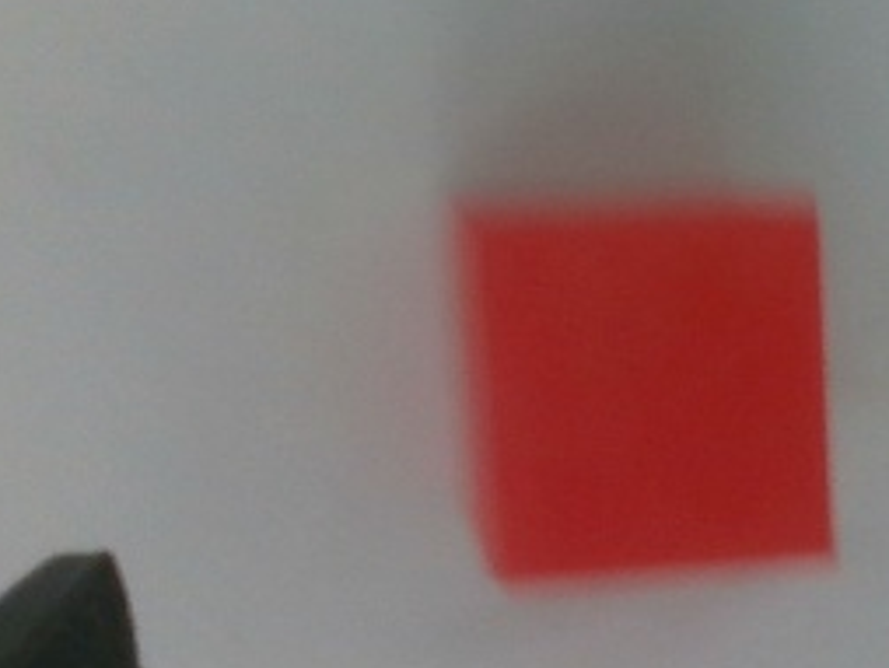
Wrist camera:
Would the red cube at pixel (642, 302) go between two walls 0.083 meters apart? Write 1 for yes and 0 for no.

1

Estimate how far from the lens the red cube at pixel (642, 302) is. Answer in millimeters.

Roughly 212 millimeters

